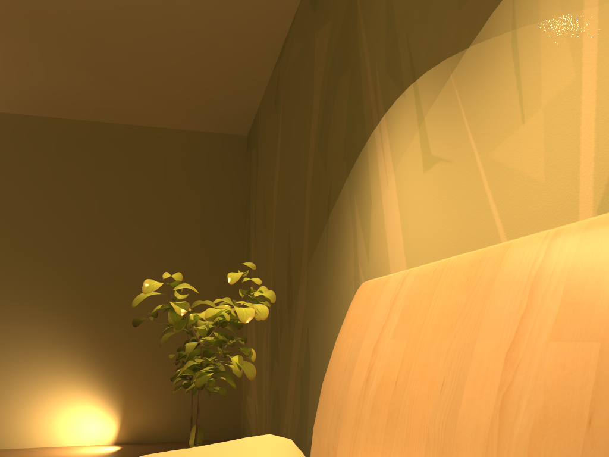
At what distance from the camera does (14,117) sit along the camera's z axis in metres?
4.00

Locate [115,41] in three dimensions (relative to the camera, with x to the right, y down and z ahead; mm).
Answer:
(-1080, -1070, 3018)

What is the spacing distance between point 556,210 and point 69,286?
3.74m

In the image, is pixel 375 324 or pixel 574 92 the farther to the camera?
pixel 375 324

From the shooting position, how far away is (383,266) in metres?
1.43

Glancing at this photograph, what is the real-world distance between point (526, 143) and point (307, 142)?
1.53 metres

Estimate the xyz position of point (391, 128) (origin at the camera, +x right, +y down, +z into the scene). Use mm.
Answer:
(234, -271, 1429)

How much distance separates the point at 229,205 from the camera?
427 cm

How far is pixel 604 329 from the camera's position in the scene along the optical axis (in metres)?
0.54

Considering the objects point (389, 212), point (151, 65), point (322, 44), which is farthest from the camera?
point (151, 65)

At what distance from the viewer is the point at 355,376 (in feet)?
3.74

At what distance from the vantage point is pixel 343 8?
192cm

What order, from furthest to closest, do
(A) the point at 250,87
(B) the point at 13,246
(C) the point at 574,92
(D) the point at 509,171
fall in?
(B) the point at 13,246, (A) the point at 250,87, (D) the point at 509,171, (C) the point at 574,92

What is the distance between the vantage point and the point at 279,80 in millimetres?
3112

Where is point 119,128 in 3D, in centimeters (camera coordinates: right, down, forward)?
(-146, -79, 417)

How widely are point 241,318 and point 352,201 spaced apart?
63 centimetres

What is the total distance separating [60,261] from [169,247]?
2.58 feet

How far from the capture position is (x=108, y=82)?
3.51 meters

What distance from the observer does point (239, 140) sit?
4.40m

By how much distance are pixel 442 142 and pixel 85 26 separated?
246cm

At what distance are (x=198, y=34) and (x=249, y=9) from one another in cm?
39

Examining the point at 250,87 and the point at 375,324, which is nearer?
the point at 375,324

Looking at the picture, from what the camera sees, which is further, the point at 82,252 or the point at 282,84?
the point at 82,252
